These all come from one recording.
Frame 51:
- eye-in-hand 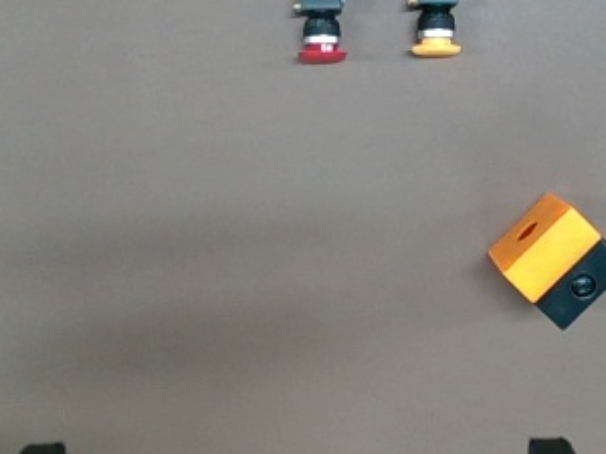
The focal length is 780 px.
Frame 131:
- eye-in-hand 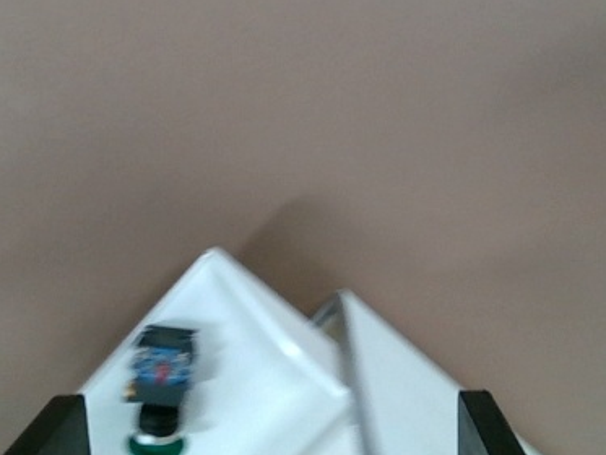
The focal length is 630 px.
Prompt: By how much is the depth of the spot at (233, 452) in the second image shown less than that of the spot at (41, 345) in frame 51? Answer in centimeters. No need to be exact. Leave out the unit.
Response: 25

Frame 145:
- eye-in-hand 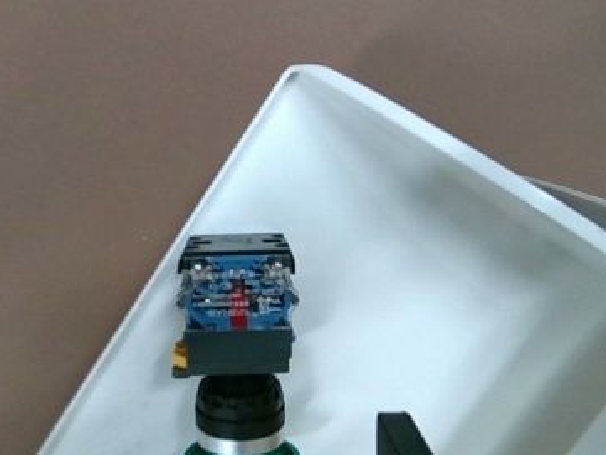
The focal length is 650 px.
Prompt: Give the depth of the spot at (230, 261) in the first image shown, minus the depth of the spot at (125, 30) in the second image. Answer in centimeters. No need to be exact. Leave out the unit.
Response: 24

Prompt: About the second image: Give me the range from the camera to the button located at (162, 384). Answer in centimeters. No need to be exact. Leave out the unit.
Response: 39

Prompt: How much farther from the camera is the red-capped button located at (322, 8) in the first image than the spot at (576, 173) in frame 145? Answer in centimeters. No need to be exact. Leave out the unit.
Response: 28

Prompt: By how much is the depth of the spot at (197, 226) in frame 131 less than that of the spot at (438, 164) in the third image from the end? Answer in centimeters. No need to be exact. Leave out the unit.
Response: 16

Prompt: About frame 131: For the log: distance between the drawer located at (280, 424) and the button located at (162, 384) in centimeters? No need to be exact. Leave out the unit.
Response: 9

